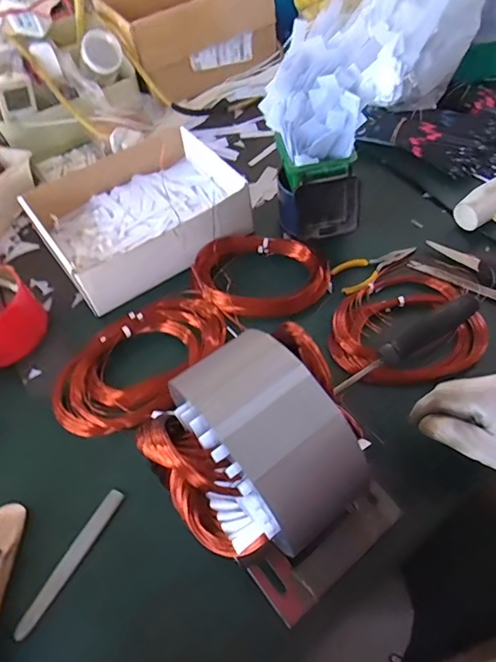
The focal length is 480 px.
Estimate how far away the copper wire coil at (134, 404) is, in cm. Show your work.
Opposite edges: (202, 295), (70, 433)
Physical span across the view ≈ 21.2 cm
Span in pixels = √((202 - 70)² + (433 - 295)²) = 191 px
Distance from the camera = focal length · physical span / span in pixels = 480 · 21.2 / 191 = 53.3 cm
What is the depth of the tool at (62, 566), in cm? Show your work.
Opposite edges: (119, 492), (14, 640)
Physical span across the view ≈ 16.4 cm
Span in pixels = √((119 - 14)² + (640 - 492)²) = 181 px
Distance from the camera = focal length · physical span / span in pixels = 480 · 16.4 / 181 = 43.5 cm
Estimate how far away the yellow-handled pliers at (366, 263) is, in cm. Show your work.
Opposite edges: (331, 275), (416, 248)
Physical span across the view ≈ 11.5 cm
Span in pixels = √((416 - 331)² + (275 - 248)²) = 89 px
Distance from the camera = focal length · physical span / span in pixels = 480 · 11.5 / 89 = 62.0 cm
